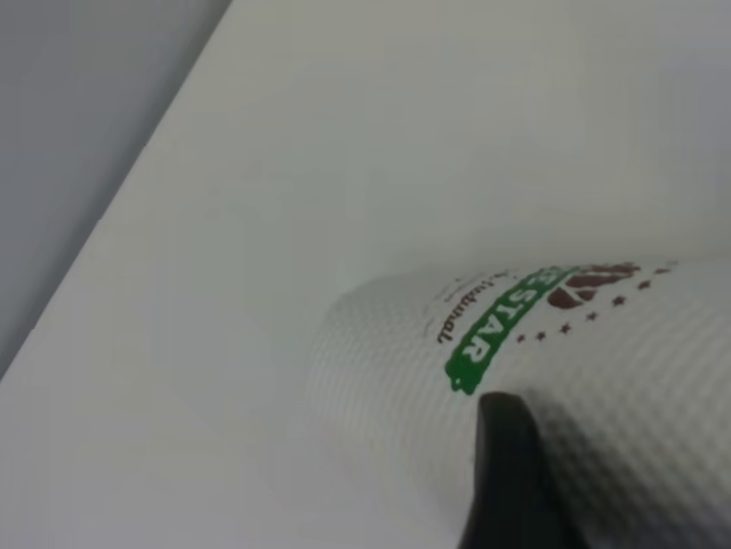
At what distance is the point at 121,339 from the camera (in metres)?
0.351

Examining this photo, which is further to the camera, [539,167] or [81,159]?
[81,159]

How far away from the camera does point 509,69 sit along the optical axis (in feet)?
0.736

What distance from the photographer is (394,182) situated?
0.250m

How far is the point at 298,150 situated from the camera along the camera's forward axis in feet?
0.922

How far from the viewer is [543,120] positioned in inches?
8.52

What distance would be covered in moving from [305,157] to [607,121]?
0.120 metres

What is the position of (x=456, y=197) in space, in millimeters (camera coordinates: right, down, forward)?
(28, -29, 234)

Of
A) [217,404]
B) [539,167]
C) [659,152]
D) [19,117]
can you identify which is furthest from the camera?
[19,117]

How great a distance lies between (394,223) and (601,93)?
8.0 cm

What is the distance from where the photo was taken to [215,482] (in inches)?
11.75

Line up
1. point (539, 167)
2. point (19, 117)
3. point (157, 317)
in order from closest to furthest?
point (539, 167) → point (157, 317) → point (19, 117)

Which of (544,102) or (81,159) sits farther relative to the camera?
(81,159)

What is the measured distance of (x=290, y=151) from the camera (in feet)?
0.931

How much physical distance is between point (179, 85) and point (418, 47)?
168 millimetres

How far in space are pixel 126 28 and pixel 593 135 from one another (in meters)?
0.259

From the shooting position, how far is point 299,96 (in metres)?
0.282

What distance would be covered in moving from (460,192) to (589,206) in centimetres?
4.4

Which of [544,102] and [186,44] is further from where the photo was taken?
[186,44]

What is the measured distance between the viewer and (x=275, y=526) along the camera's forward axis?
0.275m

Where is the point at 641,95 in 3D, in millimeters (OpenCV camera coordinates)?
(75, -53, 198)

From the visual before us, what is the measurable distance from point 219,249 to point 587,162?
0.546ft

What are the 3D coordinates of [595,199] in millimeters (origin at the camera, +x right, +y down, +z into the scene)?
(65, -24, 205)
